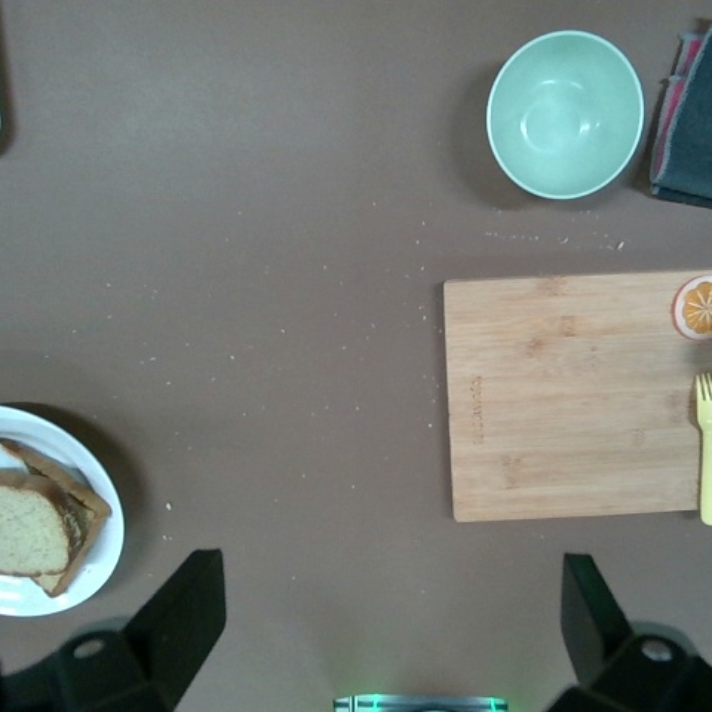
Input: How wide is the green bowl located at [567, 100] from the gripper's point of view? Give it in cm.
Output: 11.8 centimeters
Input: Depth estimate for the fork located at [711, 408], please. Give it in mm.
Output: 523 millimeters
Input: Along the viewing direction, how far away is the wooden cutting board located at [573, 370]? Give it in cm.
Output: 52.4 centimeters
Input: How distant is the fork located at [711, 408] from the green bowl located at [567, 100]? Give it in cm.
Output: 30.0 centimeters
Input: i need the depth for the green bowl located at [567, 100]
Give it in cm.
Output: 46.3 centimeters
